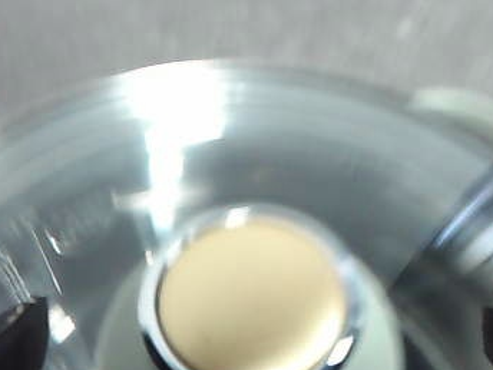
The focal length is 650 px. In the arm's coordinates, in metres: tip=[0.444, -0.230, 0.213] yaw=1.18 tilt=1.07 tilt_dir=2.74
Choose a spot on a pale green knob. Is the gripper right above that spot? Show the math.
Pale green knob: at (248, 356)
Spot straight below the gripper: (269, 322)
Offset right in the picture ≈ -0.005 m
Offset up in the picture ≈ -0.007 m
Picture right, in the arm's axes = (cos(yaw), sin(yaw)) = (cos(1.18), sin(1.18)) = (0.381, 0.925)
Picture up, in the arm's axes = (-sin(yaw), cos(yaw)) = (-0.925, 0.381)
Move = offset right × picture right + offset up × picture up = -0.005 × (0.381, 0.925) + (-0.007) × (-0.925, 0.381) = (0.005, -0.007) m
New position = tip + move = (0.444, -0.230) + (0.005, -0.007) = (0.449, -0.237) m
Length of the move = √(0.005² + (-0.007)²) = 0.009 m
Lined up (within 0.02 m)? 0.009 < 0.02, so yes
